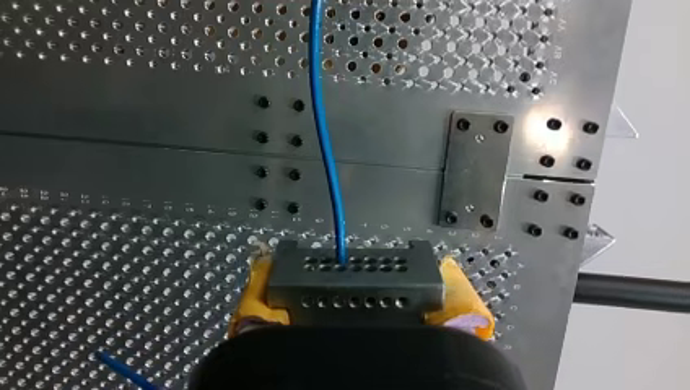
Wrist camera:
* **the spot at (8, 249) observed depth:** 47.8 centimeters
* **camera depth of the spot at (536, 184):** 41.4 centimeters
* **distance camera to the spot at (562, 348):** 44.6 centimeters
